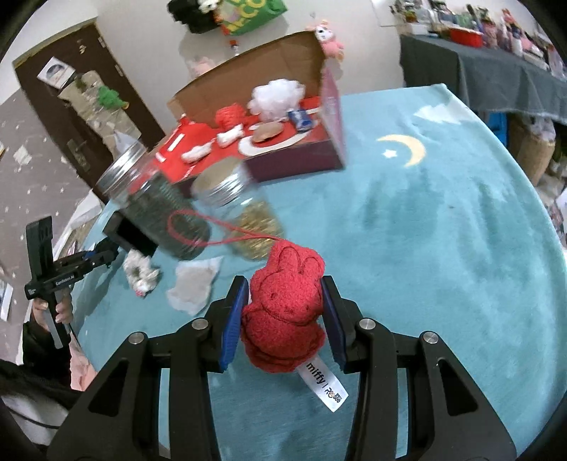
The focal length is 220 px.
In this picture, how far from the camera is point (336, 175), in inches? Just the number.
8.4
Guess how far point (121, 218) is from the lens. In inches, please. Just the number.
8.8
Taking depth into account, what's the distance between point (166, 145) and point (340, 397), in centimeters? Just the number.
50.5
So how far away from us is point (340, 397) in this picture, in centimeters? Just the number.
8.4
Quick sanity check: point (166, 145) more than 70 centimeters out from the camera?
Nope.
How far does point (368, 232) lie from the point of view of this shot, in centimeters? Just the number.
15.9
